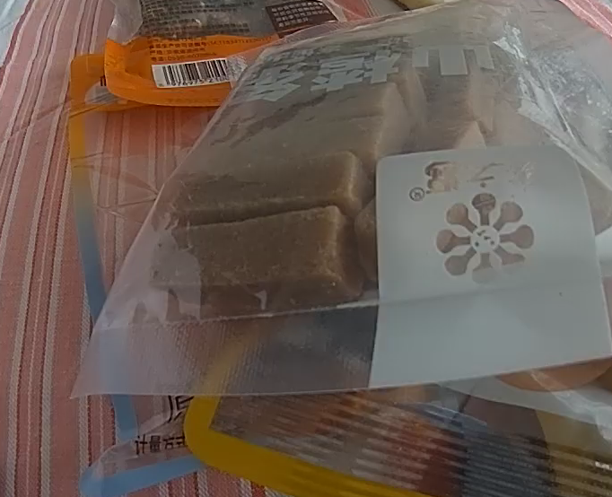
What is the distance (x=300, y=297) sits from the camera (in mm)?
87

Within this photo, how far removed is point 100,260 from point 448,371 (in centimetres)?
9.6

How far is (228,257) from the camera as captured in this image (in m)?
0.096

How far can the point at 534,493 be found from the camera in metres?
0.071

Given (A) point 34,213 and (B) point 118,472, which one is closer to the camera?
(B) point 118,472

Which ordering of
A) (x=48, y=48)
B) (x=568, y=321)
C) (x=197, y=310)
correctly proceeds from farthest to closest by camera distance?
(x=48, y=48)
(x=197, y=310)
(x=568, y=321)

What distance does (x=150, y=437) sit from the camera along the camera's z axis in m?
0.108

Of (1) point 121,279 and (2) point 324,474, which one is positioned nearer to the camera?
(2) point 324,474

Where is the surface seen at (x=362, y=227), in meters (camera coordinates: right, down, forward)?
(0.009, -0.003, 0.089)

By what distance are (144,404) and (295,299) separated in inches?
1.92

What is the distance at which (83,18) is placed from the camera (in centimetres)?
21.6

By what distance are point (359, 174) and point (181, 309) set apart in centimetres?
3.9

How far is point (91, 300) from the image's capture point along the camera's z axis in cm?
12.8

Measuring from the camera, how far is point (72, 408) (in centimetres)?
11.0

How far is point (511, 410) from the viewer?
7.8 centimetres

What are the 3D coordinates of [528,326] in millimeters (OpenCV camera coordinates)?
(32, 10, 74)

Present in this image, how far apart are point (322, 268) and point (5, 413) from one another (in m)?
0.079

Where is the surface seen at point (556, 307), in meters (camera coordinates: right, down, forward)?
(0.037, 0.008, 0.074)

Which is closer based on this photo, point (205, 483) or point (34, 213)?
point (205, 483)

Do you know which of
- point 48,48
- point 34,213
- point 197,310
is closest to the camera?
point 197,310

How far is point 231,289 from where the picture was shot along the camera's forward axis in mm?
93
